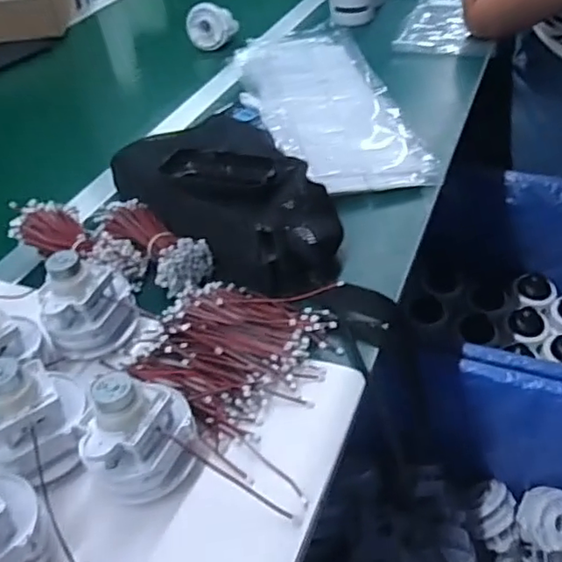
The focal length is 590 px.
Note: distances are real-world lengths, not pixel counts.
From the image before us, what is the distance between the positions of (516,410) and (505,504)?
14.6 cm

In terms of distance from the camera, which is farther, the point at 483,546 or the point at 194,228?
the point at 483,546

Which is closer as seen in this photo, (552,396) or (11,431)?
(11,431)

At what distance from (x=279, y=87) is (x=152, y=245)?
0.368 m

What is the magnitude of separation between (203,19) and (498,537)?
2.940 ft

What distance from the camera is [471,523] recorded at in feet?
2.344

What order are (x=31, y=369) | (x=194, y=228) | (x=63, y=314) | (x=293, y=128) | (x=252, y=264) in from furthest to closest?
(x=293, y=128), (x=194, y=228), (x=252, y=264), (x=63, y=314), (x=31, y=369)

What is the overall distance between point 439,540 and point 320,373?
363 millimetres

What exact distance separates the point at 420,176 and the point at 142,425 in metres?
0.422

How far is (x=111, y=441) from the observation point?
371 mm

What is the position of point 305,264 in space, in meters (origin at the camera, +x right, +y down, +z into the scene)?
(0.022, -0.014, 0.513)

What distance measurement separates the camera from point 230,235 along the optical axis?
0.530m

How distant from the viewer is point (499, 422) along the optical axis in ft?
2.305

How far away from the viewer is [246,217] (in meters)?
0.510

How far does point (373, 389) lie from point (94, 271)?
0.404m

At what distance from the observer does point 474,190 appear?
1.030m

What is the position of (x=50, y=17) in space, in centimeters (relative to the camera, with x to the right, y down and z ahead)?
(-43.3, -50.0, 113.1)

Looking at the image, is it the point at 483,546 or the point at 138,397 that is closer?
the point at 138,397

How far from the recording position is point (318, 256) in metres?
0.525

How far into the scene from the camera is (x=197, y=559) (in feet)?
1.202

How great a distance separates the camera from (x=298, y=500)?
384 mm

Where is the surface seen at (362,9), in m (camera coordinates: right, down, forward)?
(0.146, -0.484, 1.025)

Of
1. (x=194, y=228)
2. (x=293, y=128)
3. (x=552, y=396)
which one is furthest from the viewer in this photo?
(x=293, y=128)
